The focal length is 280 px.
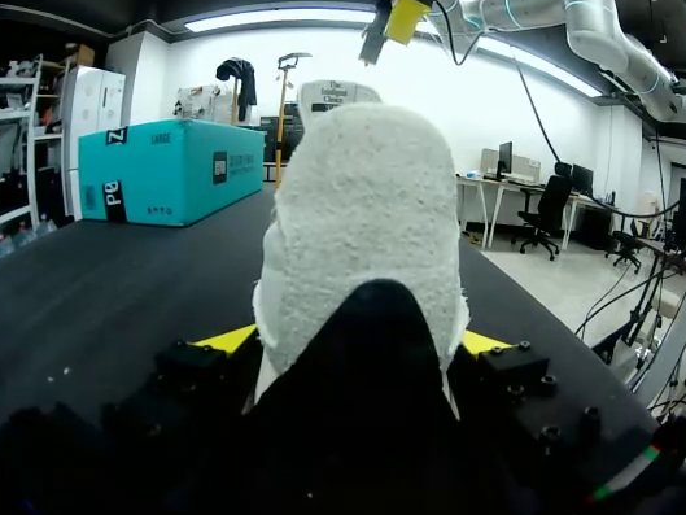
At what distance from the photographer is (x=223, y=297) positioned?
0.195 meters

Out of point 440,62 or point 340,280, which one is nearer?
point 340,280

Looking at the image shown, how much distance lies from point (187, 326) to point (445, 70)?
3.585 meters

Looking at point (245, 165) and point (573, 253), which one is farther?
point (573, 253)

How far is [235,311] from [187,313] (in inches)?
1.41

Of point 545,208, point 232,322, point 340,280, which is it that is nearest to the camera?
point 340,280

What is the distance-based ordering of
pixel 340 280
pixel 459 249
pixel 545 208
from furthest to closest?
1. pixel 545 208
2. pixel 459 249
3. pixel 340 280

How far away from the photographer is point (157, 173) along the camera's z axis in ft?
1.045

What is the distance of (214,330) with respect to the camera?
0.157m

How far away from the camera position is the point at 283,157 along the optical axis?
2.595 metres

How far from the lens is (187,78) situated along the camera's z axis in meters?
2.549

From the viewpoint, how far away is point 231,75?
2000 mm

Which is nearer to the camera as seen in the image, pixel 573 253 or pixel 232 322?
pixel 232 322

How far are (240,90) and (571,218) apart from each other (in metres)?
4.241

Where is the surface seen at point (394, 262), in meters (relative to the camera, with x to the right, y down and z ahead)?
(0.014, 0.001, 0.071)

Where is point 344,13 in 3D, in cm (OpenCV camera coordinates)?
(-0.5, -257.1, 204.0)

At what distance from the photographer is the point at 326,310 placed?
73 mm

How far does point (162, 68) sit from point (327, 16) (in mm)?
2282

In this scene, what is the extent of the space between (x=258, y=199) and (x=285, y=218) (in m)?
0.544

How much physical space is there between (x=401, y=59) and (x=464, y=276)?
3.313m

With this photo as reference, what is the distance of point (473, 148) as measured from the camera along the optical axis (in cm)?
291.9

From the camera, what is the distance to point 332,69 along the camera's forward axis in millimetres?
2622

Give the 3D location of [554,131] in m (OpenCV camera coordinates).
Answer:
(3.015, -1.713, 2.702)
